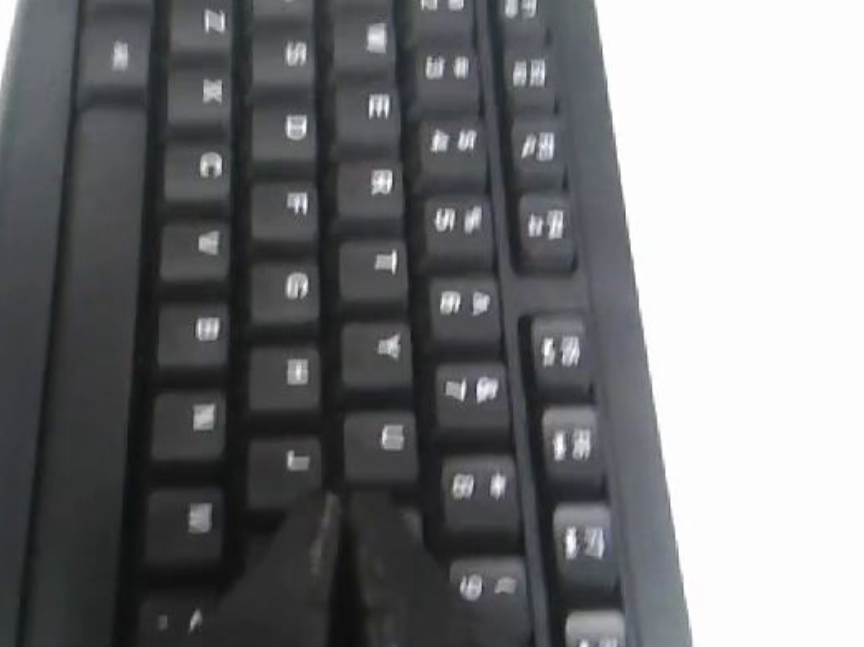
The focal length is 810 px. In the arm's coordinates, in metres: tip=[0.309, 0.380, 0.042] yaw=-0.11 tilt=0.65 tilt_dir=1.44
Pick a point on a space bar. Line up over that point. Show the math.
Space bar: pixel (78, 528)
Going straight down, the gripper lands at: (333, 596)
Gap right in the image: about -0.050 m
Gap up in the image: about 0.012 m
Image right, in the arm's axes = (cos(yaw), sin(yaw)) = (cos(-0.11), sin(-0.11)) = (0.994, -0.110)
Image up, in the arm's axes = (-sin(yaw), cos(yaw)) = (0.110, 0.994)
Move = gap right * image right + gap up * image up = -0.050 * (0.994, -0.110) + 0.012 * (0.110, 0.994) = (-0.048, 0.017) m
Target = tip + move = (0.309, 0.380) + (-0.048, 0.017) = (0.261, 0.397) m
Distance to move = sqrt((-0.048)^2 + 0.017^2) = 0.051 m
Lined up to begin with (within 0.02 m)? 0.051 >= 0.02, so no
